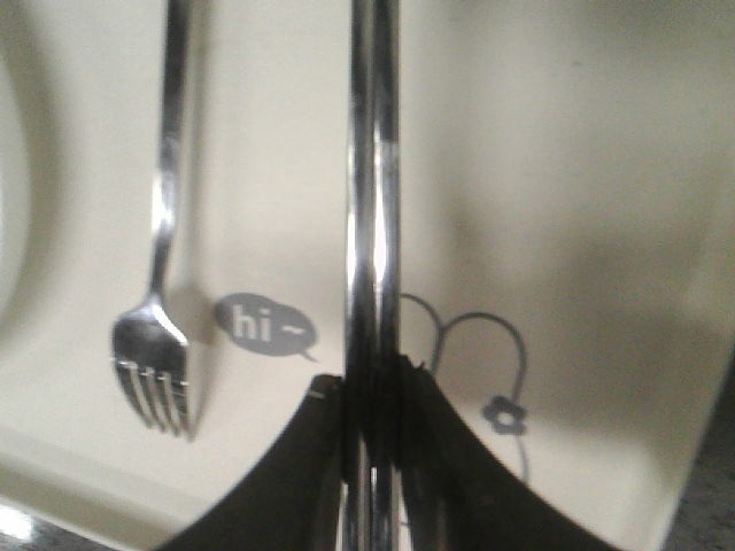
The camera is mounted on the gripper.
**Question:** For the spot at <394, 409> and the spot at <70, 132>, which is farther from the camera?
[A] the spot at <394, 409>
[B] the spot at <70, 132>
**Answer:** B

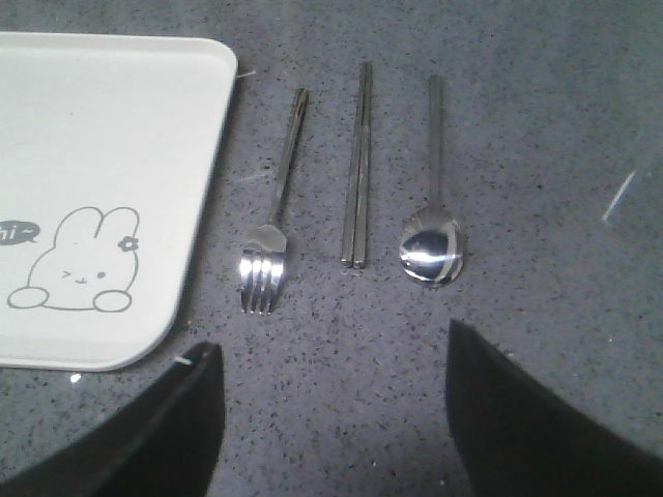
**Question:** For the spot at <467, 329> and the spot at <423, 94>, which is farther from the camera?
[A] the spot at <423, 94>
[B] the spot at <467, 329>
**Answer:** A

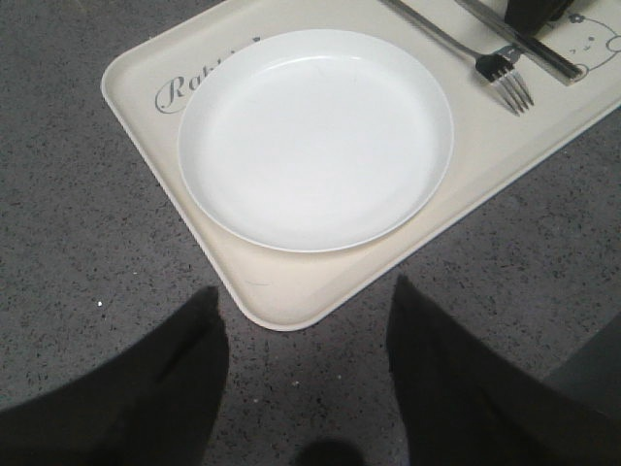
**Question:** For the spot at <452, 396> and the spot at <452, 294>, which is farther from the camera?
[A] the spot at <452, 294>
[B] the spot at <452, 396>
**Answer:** A

